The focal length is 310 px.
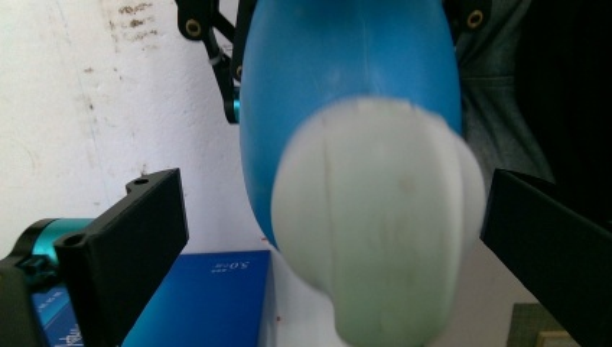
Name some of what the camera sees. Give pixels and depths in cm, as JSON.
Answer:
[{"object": "cap", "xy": [376, 223], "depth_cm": 6.1}, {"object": "box", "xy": [201, 304], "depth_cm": 24.2}]

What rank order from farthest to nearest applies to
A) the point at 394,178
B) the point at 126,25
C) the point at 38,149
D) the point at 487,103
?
the point at 487,103
the point at 38,149
the point at 126,25
the point at 394,178

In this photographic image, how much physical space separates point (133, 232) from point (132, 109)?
25.3cm

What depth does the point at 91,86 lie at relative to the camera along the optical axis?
0.912 ft

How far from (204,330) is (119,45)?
245 mm

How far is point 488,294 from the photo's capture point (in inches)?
42.68

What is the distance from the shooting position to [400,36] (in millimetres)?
77

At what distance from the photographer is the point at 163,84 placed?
0.920 feet

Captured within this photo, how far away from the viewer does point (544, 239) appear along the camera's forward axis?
75mm

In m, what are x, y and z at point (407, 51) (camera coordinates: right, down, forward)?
(0.025, -0.030, 0.077)

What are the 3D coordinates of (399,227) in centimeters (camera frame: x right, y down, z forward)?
(1.8, 1.1, 6.1)

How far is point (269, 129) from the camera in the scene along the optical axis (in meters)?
0.081

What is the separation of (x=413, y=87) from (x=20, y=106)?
0.350m

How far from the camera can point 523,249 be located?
0.082 meters

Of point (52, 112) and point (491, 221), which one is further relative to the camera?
point (52, 112)

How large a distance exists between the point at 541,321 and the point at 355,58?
4.740 ft

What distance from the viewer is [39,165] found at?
29.3cm
